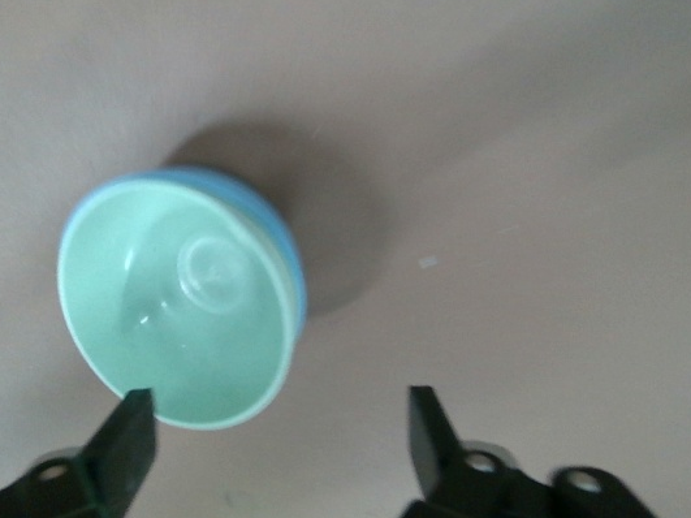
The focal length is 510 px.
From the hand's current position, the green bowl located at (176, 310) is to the left.
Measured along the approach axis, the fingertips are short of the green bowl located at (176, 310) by 11.9 cm.
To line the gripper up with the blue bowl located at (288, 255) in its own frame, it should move 0.2 cm to the left and 3.0 cm up.
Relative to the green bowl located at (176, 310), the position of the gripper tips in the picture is lower.
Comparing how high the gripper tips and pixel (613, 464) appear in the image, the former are higher.
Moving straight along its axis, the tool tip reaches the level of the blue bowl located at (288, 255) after 9.8 cm.
